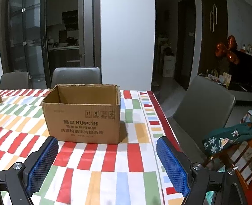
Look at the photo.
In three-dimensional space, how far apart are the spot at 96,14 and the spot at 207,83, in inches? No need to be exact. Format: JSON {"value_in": 49}
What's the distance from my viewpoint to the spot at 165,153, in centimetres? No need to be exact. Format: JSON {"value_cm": 10}
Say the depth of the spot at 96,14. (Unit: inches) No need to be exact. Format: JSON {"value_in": 49}
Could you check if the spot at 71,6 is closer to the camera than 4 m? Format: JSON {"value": true}
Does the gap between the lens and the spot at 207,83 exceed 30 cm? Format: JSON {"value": true}
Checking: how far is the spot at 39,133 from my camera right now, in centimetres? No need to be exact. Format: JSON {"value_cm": 43}
